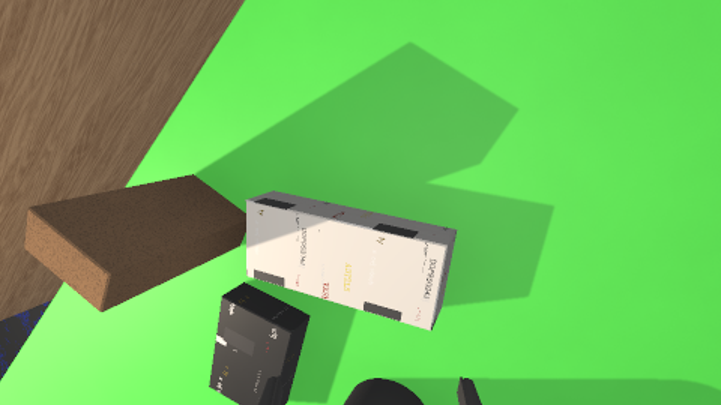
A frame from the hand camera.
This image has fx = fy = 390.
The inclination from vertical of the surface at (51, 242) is 90°.
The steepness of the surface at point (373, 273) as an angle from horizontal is 0°.
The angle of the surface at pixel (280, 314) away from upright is 0°.
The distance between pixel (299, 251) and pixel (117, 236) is 0.09 meters.
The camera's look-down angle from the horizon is 64°.
